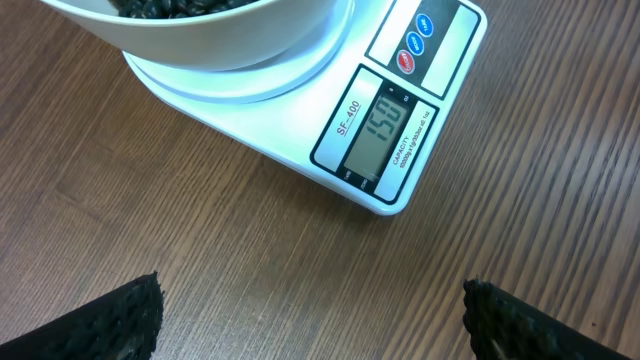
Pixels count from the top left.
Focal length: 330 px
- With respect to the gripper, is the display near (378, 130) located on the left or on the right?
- Right.
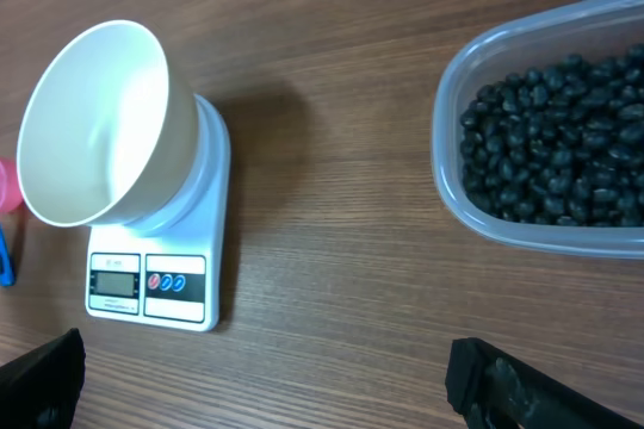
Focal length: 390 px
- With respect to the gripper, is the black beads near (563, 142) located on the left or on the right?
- Right.
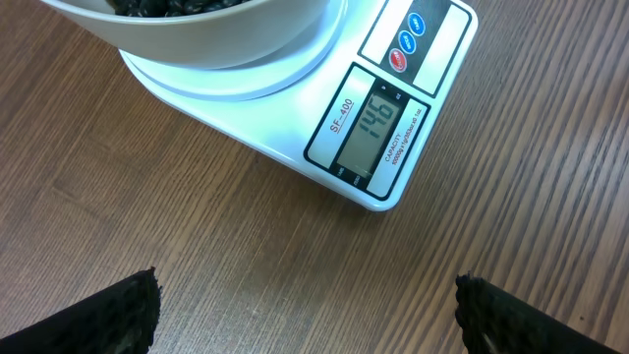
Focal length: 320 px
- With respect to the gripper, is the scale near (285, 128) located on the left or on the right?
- Left.
